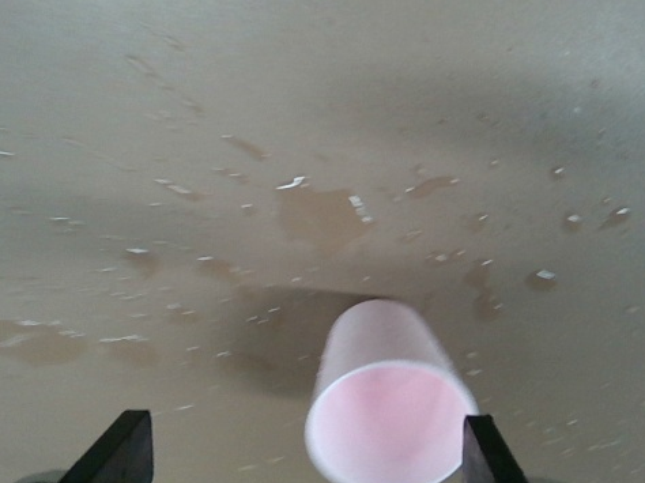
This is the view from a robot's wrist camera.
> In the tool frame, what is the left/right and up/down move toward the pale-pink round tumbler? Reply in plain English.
Lining the jaws up with the pale-pink round tumbler requires a translation of 2.9 cm to the right and 0.5 cm up.
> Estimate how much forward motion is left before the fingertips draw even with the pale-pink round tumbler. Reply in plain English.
Counting only the direction the gripper points, the pale-pink round tumbler is ahead of the jaw tips by 6.7 cm.
